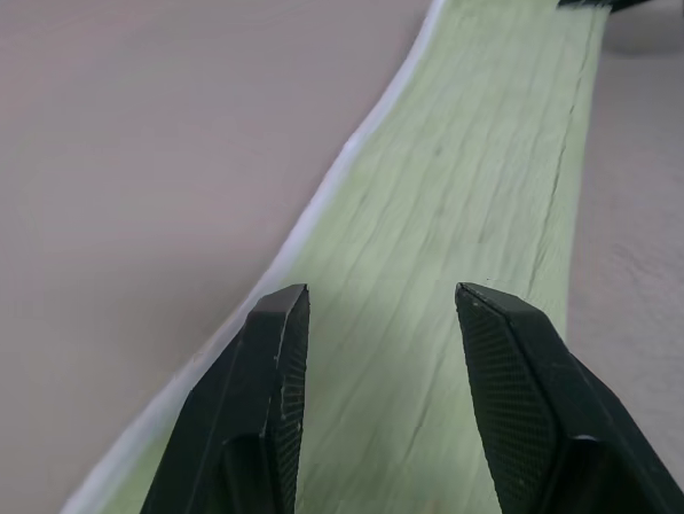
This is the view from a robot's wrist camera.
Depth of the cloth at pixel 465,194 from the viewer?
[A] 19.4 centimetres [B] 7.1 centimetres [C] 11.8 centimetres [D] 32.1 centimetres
[A] 19.4 centimetres
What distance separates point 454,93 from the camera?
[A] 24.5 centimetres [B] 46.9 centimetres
[A] 24.5 centimetres
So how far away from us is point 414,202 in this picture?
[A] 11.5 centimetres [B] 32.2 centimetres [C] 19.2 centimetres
[C] 19.2 centimetres
